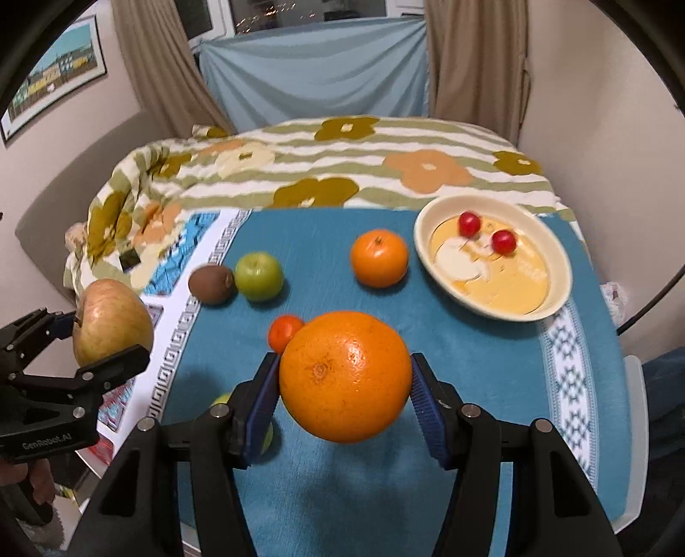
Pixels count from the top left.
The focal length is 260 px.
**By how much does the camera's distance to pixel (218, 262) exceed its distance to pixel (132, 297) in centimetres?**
19.7

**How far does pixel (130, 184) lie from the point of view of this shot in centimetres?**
70.4

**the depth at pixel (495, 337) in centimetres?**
22.6

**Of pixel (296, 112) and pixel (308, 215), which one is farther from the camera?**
pixel (296, 112)

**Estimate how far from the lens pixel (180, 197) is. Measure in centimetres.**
84.7

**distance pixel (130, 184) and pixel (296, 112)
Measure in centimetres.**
102.0

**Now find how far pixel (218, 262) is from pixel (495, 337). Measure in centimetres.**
34.7

